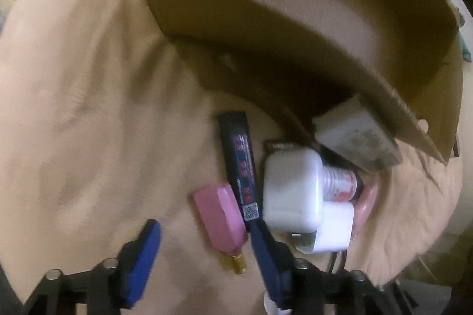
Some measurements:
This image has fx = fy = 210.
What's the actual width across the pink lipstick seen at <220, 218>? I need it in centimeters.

Roughly 1.9 cm

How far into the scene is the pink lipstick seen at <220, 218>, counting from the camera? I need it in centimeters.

Roughly 9.6 cm

